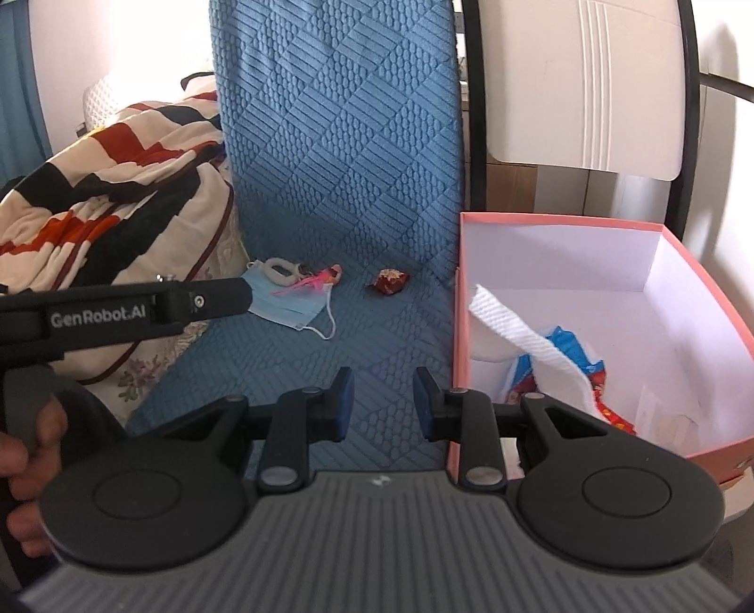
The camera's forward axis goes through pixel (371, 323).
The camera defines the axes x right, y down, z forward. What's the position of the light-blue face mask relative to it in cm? (-13.3, 2.0, 49.4)
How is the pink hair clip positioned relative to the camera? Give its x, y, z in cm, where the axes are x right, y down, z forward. (-9.6, -1.2, 50.4)
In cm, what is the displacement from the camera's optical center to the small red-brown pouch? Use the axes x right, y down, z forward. (0.6, -1.1, 48.3)
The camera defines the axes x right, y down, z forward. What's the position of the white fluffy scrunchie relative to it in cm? (-16.8, -3.0, 55.9)
